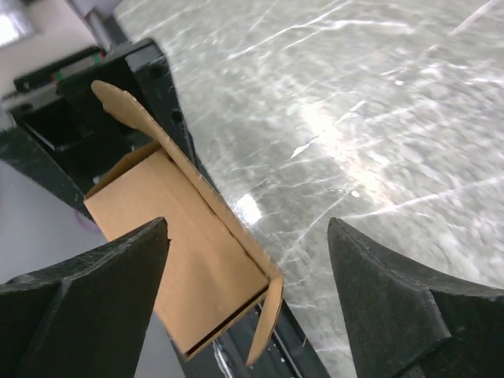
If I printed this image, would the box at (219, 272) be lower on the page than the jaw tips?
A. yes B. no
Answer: A
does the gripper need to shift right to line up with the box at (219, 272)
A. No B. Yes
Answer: A
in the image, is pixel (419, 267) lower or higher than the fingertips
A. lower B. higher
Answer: A
